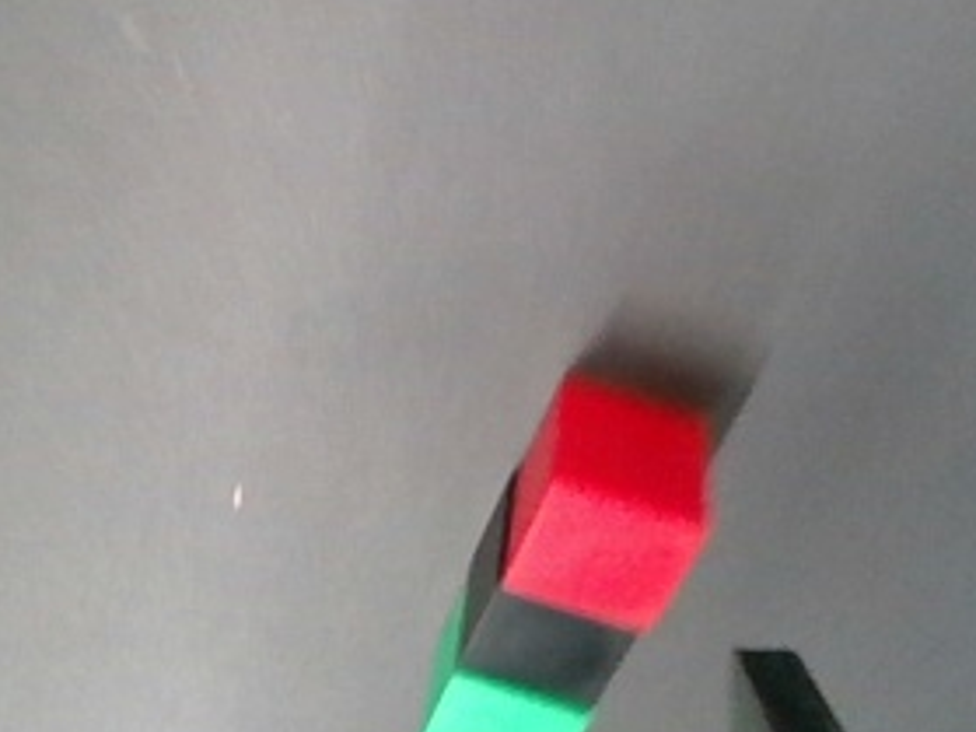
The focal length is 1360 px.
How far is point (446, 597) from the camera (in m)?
0.357
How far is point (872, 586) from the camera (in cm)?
33.5
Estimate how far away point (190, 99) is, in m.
0.289
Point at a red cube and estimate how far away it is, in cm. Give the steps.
Location: (613, 481)
Endpoints: (578, 616), (645, 398)
Span in the image = √((645 − 578)² + (616 − 398)²) = 228 px
Actual span ≈ 5.1 cm
Distance = focal length × actual span / span in the image = 1360 × 5.1 / 228 = 30.4 cm
